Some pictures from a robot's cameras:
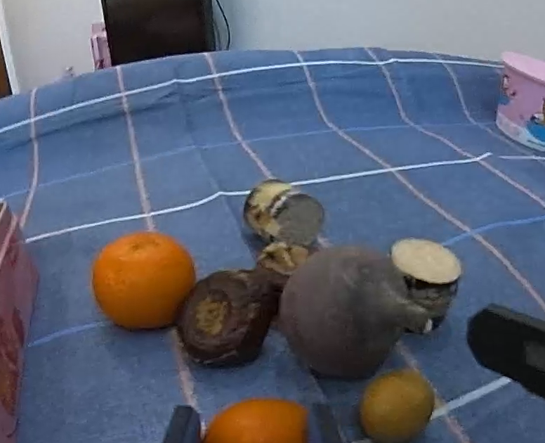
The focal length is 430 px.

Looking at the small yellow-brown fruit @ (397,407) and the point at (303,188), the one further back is the point at (303,188).
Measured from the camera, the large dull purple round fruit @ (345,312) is 13.4 centimetres away.
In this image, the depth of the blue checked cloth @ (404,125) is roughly 40.1 centimetres.
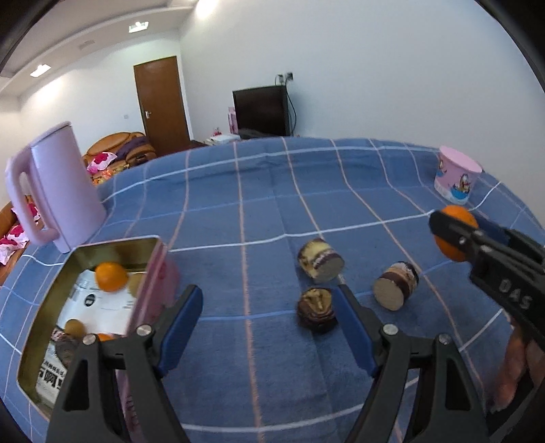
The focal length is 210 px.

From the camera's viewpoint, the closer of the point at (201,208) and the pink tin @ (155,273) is the pink tin @ (155,273).
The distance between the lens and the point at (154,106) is 298.4 centimetres.
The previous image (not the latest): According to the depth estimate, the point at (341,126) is 39.0 centimetres from the camera.
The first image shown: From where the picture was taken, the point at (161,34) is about 165.5 centimetres away.
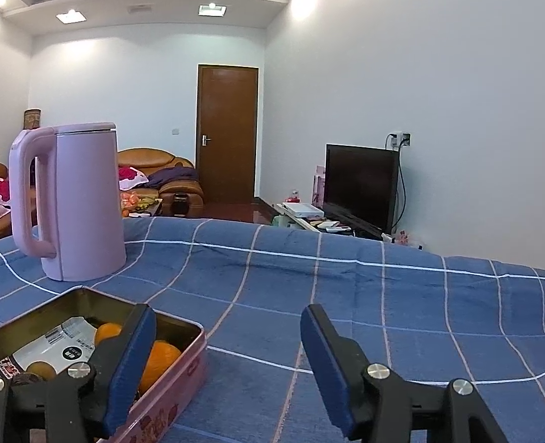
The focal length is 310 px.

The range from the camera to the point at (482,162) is 108.1 centimetres.
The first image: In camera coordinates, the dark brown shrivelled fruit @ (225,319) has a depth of 15.5 centimetres.
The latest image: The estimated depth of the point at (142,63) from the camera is 358.9 centimetres.
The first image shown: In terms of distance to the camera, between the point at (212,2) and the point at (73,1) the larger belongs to the point at (73,1).
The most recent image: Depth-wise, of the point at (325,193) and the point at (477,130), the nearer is the point at (477,130).
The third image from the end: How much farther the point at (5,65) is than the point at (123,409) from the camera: 328.0 centimetres.
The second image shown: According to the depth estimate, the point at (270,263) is 20.3 centimetres from the camera.
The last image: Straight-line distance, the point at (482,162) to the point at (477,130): 13.6 centimetres.
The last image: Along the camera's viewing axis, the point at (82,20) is 296.8 centimetres out.
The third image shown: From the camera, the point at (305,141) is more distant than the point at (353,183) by 104.9 centimetres.
